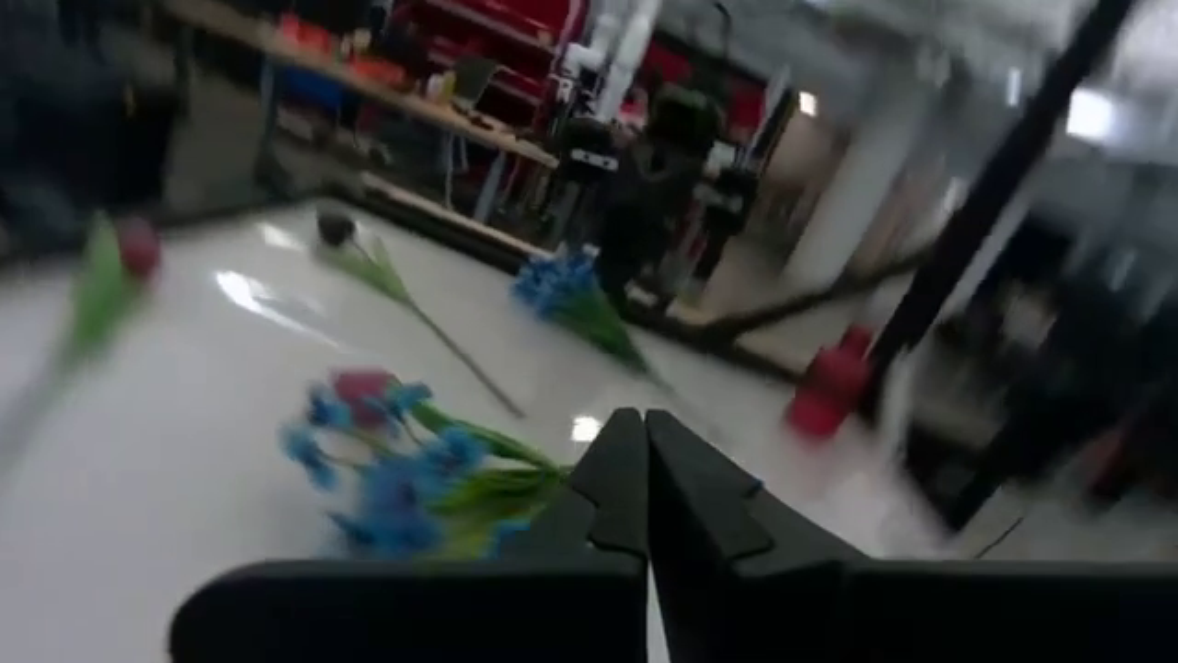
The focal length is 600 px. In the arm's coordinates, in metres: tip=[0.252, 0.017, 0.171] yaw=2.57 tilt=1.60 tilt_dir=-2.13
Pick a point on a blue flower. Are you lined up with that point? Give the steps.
Blue flower: at (300, 444)
Where the gripper would land if lowered vertically: below the picture
Gap right in the picture ~ -0.101 m
Gap up in the picture ~ 0.156 m
Picture right, in the arm's axes = (cos(yaw), sin(yaw)) = (cos(2.57), sin(2.57)) = (-0.841, 0.541)
Picture up, in the arm's axes = (-sin(yaw), cos(yaw)) = (-0.541, -0.841)
Move = gap right * picture right + gap up * picture up = -0.101 * (-0.841, 0.541) + 0.156 * (-0.541, -0.841) = (0.001, -0.186) m
Target = tip + move = (0.252, 0.017) + (0.001, -0.186) = (0.253, -0.169) m
Distance to move = sqrt(0.001**2 + (-0.186)**2) = 0.186 m
Lined up (within 0.02 m)? 0.186 >= 0.02, so no
